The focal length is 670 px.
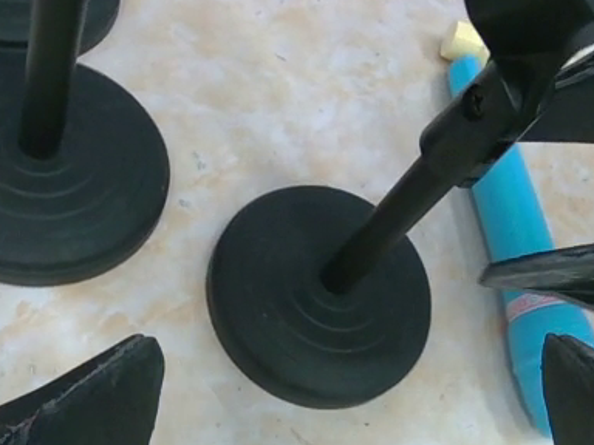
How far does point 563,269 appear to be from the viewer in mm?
196

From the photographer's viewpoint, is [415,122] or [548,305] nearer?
[548,305]

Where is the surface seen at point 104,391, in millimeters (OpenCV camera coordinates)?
(-33, 29, 115)

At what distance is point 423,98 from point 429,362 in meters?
0.172

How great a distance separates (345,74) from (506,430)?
22.2 cm

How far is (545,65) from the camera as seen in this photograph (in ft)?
0.590

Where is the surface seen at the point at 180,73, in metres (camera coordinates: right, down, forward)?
(-0.061, -0.078, 0.364)

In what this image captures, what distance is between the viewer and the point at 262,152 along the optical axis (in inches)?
14.06

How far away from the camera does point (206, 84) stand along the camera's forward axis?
0.367 meters

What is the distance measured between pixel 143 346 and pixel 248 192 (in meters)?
0.207

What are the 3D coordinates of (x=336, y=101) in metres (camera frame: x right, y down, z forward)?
(0.024, -0.070, 0.392)

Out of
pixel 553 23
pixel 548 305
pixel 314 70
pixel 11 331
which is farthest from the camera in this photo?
pixel 314 70

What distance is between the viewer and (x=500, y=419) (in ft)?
1.077

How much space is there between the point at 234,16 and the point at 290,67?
0.142 feet

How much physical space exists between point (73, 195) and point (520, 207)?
8.90 inches

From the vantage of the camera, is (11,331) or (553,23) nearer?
(553,23)

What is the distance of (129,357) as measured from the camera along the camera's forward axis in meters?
0.130

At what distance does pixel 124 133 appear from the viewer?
1.038 feet

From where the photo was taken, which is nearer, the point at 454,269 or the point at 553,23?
the point at 553,23

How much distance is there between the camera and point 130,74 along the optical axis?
353mm

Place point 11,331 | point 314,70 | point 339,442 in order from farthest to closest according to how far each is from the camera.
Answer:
point 314,70 → point 339,442 → point 11,331

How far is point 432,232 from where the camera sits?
370 mm

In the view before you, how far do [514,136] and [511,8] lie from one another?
0.130 feet
